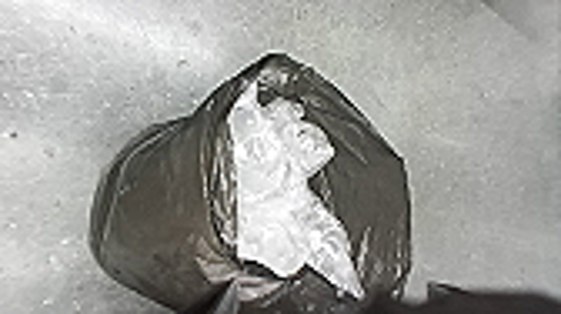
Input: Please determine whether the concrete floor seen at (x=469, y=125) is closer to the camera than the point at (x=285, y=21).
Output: no
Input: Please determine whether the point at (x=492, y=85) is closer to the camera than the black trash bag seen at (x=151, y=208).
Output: no
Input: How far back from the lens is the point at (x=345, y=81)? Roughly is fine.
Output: roughly 0.66 metres
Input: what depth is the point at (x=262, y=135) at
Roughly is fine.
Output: roughly 0.24 metres
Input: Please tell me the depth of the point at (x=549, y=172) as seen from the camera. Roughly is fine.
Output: roughly 1.24 metres
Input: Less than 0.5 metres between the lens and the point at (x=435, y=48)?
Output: no
